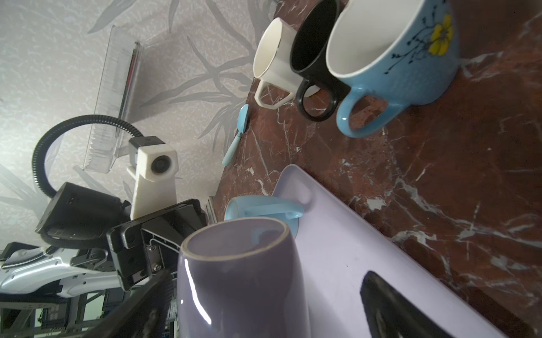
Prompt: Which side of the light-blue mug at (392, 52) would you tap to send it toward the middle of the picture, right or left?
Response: right

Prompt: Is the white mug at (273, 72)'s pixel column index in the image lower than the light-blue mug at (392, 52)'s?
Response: yes

